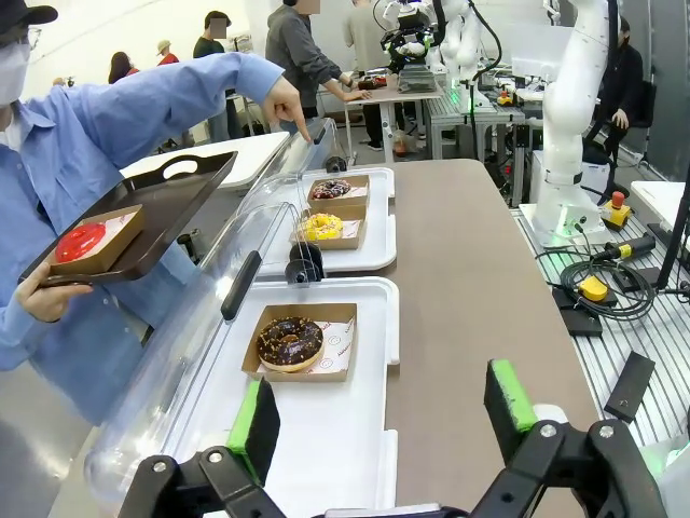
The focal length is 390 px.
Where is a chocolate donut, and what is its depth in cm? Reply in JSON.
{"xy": [291, 342], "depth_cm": 52.2}
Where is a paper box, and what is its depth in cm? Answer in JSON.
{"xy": [336, 318], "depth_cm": 57.2}
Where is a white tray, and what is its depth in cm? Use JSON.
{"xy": [336, 453], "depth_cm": 39.8}
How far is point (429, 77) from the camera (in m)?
2.169
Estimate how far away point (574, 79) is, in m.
0.703
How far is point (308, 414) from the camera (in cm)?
44.7
